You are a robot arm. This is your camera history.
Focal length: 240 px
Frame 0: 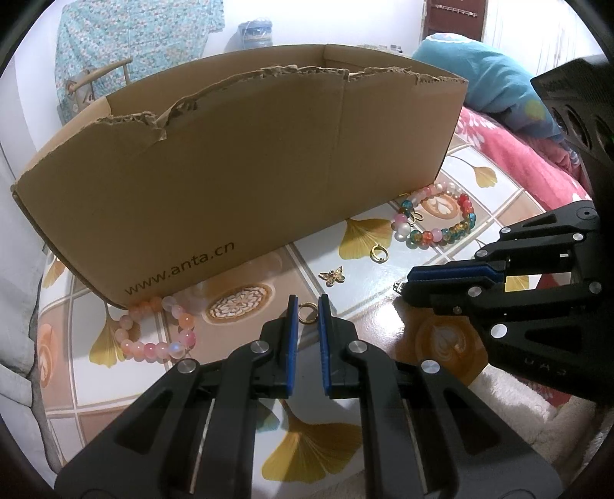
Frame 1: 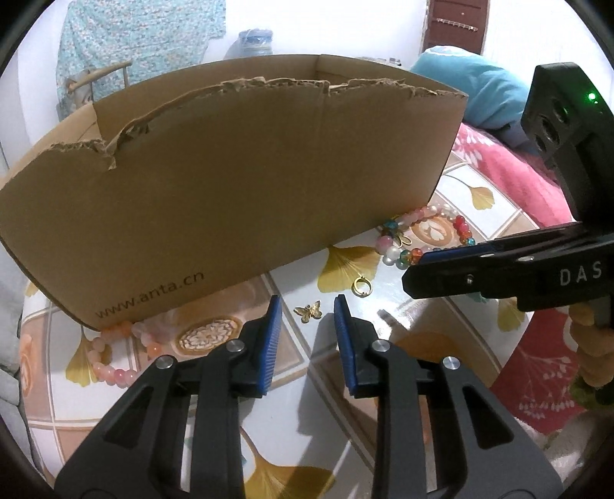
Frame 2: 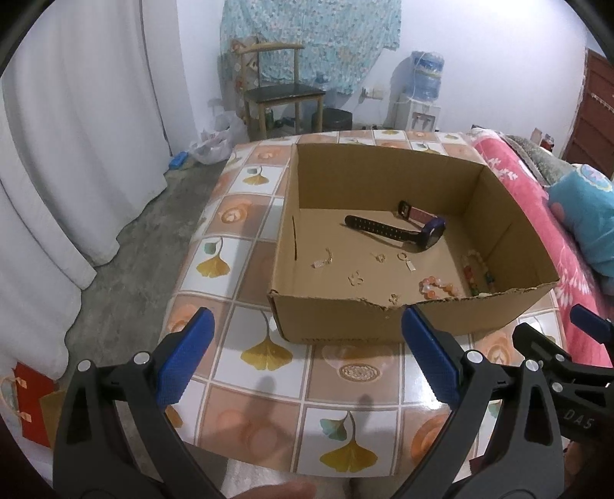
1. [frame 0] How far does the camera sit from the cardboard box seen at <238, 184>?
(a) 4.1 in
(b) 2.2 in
(a) 4.1 in
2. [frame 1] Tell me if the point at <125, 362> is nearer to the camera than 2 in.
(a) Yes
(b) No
(b) No
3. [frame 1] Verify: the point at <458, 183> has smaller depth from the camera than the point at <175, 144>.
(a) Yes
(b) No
(b) No
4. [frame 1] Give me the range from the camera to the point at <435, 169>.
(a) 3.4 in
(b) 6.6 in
(b) 6.6 in
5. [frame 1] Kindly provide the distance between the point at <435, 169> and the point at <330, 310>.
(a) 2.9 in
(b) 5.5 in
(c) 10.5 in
(b) 5.5 in
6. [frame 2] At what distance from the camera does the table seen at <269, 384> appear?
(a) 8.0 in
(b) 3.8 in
(a) 8.0 in
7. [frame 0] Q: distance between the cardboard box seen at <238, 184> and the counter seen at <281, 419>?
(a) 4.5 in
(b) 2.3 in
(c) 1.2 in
(a) 4.5 in
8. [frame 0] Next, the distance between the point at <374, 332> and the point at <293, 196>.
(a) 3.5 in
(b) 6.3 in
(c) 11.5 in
(a) 3.5 in
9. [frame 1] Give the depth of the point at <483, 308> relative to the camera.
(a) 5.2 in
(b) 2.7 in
(a) 5.2 in
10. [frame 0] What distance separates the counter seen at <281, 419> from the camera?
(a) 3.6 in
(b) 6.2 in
(a) 3.6 in
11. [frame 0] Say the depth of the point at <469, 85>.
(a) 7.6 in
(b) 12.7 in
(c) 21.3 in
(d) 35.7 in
(b) 12.7 in
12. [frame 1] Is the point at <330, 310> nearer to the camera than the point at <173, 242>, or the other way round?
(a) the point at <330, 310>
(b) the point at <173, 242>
(b) the point at <173, 242>
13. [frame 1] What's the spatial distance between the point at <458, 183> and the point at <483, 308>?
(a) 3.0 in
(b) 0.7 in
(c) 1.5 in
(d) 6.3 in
(d) 6.3 in
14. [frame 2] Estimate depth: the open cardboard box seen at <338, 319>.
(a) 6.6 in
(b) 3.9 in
(a) 6.6 in
